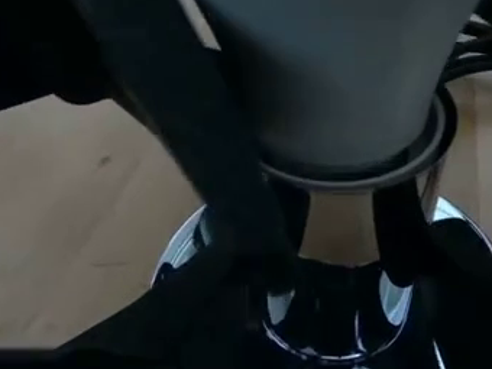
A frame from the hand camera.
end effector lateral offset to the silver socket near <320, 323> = Left: 0.3cm
